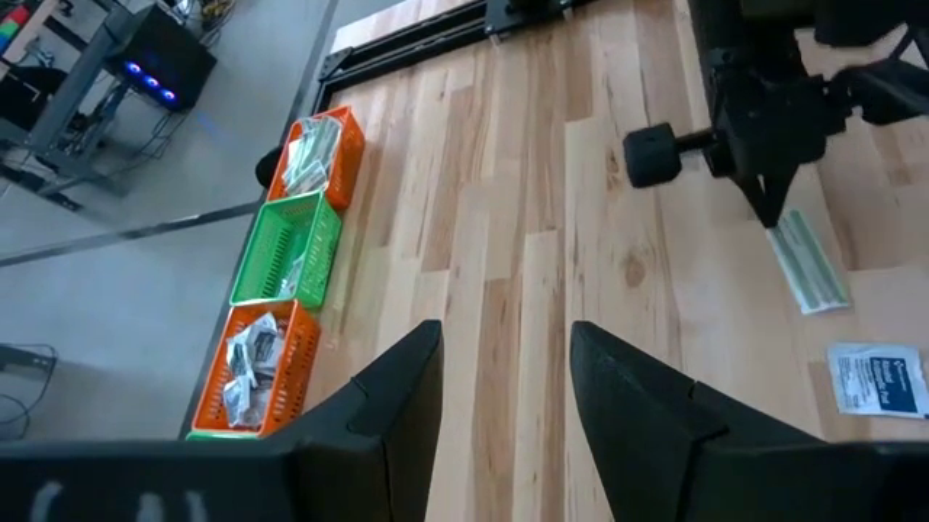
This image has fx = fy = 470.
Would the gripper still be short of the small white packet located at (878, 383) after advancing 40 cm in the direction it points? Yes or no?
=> No.
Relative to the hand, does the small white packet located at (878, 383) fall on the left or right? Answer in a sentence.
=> With the gripper as reference, the small white packet located at (878, 383) sits to the right.
